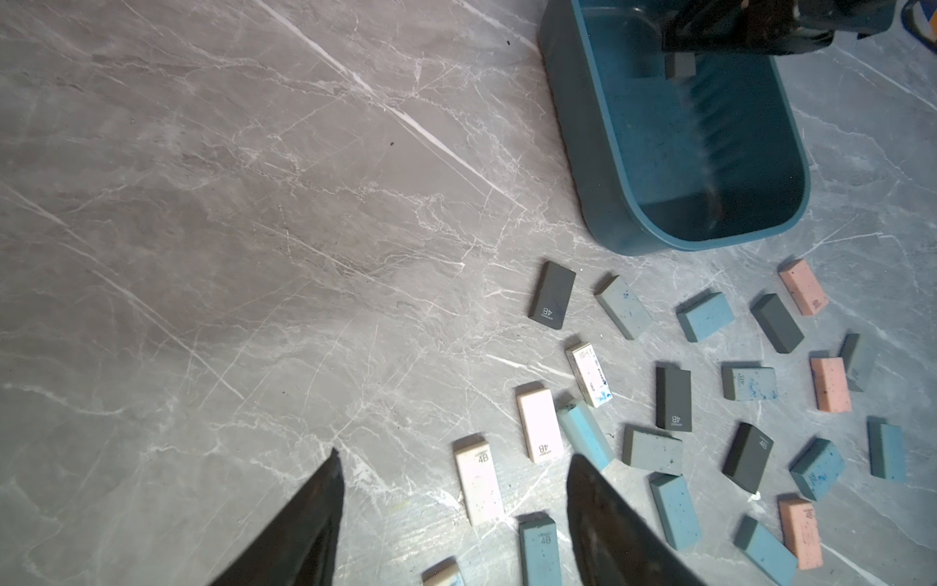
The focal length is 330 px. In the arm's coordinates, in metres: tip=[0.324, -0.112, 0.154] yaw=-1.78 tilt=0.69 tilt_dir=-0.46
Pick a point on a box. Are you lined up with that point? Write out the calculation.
Box: pixel (598, 152)
Spot straight below the gripper: (418, 404)
Gap right in the picture ≈ 0.115 m
Gap up in the picture ≈ 0.158 m
Picture right, in the arm's axes = (cos(yaw), sin(yaw)) = (cos(-1.78), sin(-1.78)) = (-0.208, -0.978)
Picture up, in the arm's axes = (-sin(yaw), cos(yaw)) = (0.978, -0.208)
Move = gap right * picture right + gap up * picture up = 0.115 * (-0.208, -0.978) + 0.158 * (0.978, -0.208) = (0.131, -0.145) m
Goal = tip + move = (0.324, -0.112) + (0.131, -0.145) = (0.455, -0.257) m
Distance to move = sqrt(0.131^2 + (-0.145)^2) = 0.195 m
Lined up (within 0.02 m)? 0.195 >= 0.02, so no
